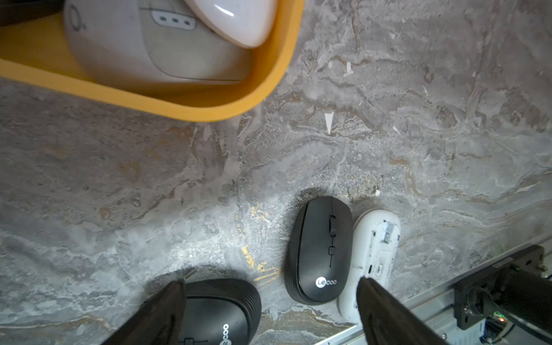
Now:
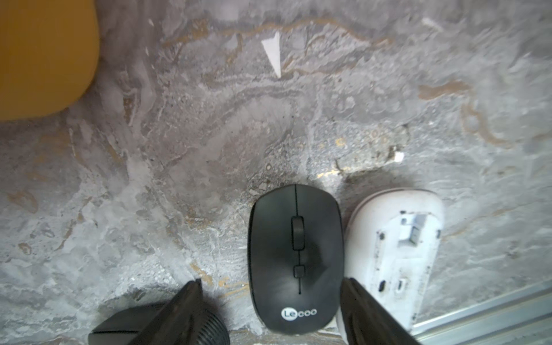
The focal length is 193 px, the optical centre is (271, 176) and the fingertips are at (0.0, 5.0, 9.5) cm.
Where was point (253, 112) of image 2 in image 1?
[312, 149]
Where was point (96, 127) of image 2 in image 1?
[215, 132]
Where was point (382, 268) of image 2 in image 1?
[372, 255]
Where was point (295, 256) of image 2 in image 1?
[330, 240]
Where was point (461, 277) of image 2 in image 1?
[401, 278]
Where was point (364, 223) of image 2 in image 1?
[365, 226]
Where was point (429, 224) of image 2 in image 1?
[394, 231]
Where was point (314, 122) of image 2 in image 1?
[341, 163]
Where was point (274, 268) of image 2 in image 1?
[316, 247]
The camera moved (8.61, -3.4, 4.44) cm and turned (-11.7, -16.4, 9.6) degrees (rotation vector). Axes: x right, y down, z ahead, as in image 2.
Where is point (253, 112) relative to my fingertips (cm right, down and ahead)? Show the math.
Match in image 1: (312, 149)
Lens distortion: small
With the camera's turn undone = (312, 149) rotated by (11.7, 16.4, -9.6) degrees = (370, 88)
Shift in x = 370 - 253 = 117 px
Pixels from centre = 370 - 271 = 99 px
Depth = (focal length × move right - pixels from centre × move ahead) / shift = (193 × 8.61 - 99 × 4.44) / 117 = (1661.73 - 439.56) / 117 = 1222.17 / 117 = 10.4 cm
Right of the camera ≈ -0.9 cm
Down from the camera ≈ -3.2 cm
Offset = (right, down, depth) - fingertips = (-0.9, -3.2, 10.4) - (0.0, 5.0, 9.5) = (-0.9, -8.2, 0.9) cm
Would closing now pinch that exact spot? no
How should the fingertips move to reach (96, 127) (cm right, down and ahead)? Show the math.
Match in image 1: (215, 132)
Lens distortion: small
With the camera's turn undone = (215, 132) rotated by (11.7, 16.4, -9.6) degrees = (260, 97)
Shift in x = 260 - 96 = 164 px
Pixels from centre = 260 - 271 = -11 px
Depth = (focal length × move right - pixels from centre × move ahead) / shift = (193 × 8.61 - (-11) × 4.44) / 164 = (1661.73 - (-48.84)) / 164 = 1710.57 / 164 = 10.4 cm
Right of the camera = (x - centre x) × depth / focal length = (96 - 271) × 10.4 / 193 = -9.4 cm
Down from the camera = (y - centre y) × depth / focal length = (127 - 176) × 10.4 / 193 = -2.6 cm
Offset = (right, down, depth) - fingertips = (-9.4, -2.6, 10.4) - (0.0, 5.0, 9.5) = (-9.4, -7.6, 0.9) cm
Would closing now pinch that exact spot? no
